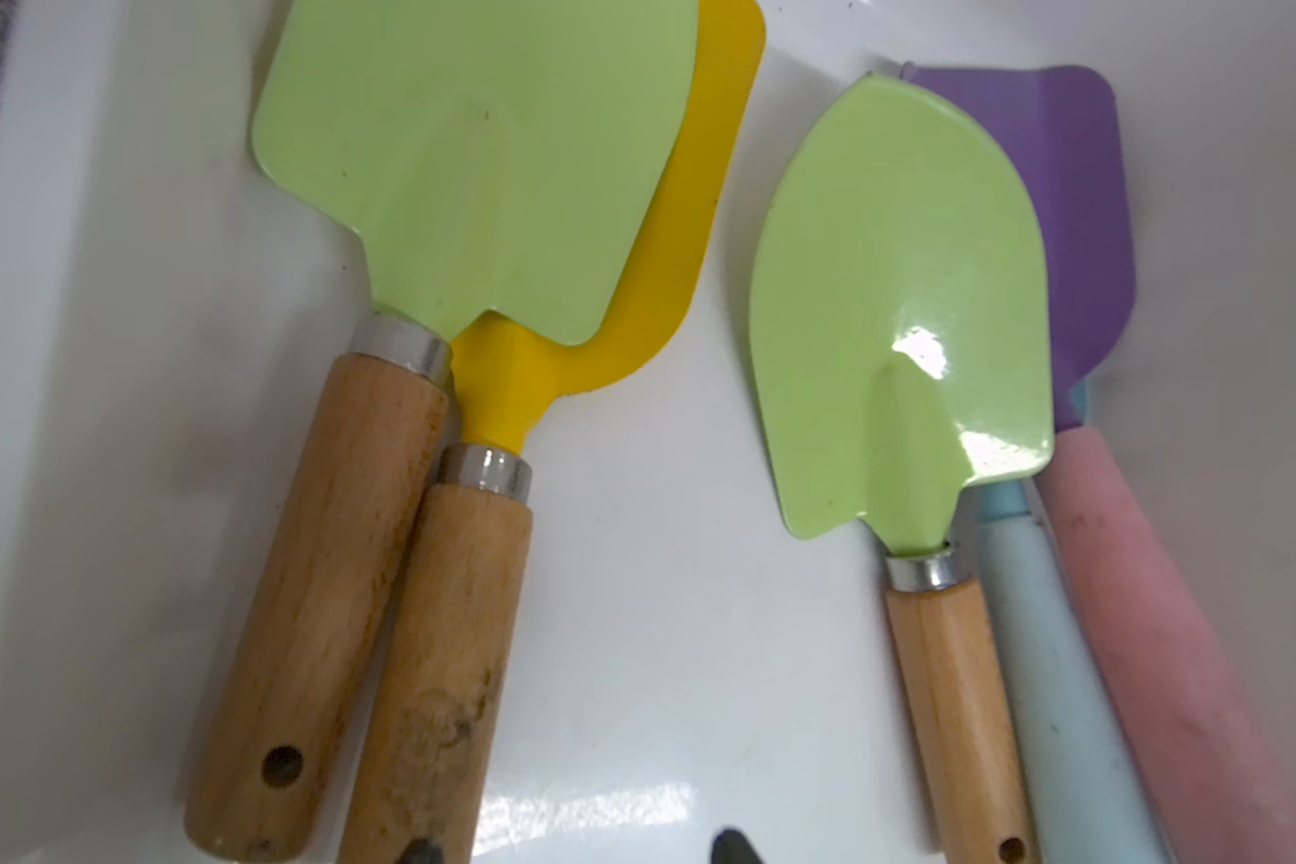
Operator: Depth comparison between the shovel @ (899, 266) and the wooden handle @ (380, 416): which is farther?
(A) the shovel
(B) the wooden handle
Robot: A
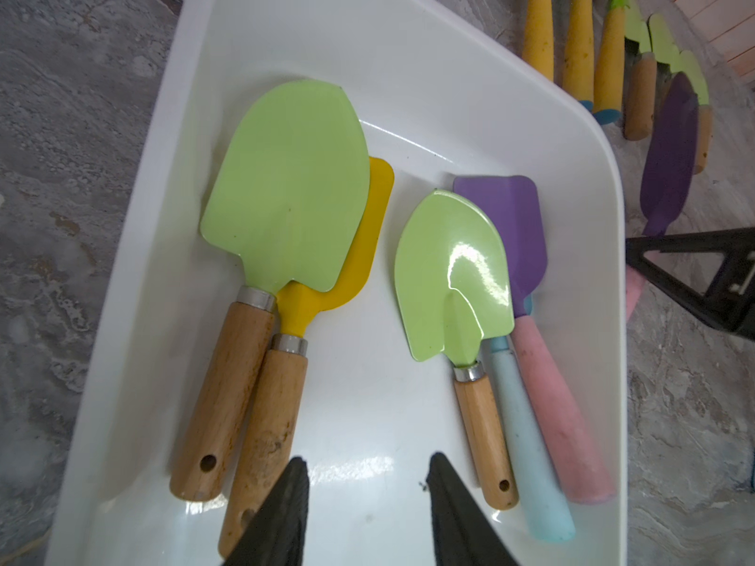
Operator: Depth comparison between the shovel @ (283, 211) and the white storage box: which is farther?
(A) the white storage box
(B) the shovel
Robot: A
